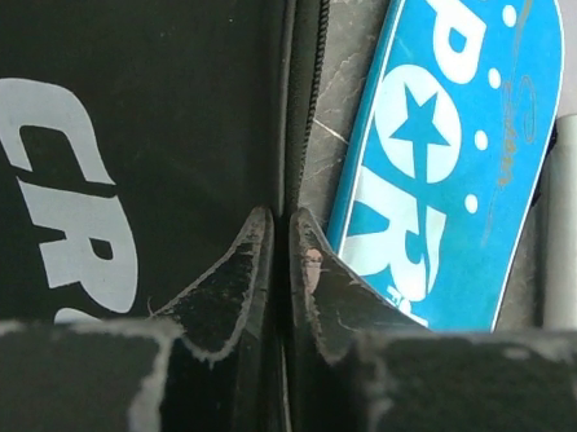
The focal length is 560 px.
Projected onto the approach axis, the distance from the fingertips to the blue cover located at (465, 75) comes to 289 millimetres.
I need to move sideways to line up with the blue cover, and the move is 161 millimetres to the right.
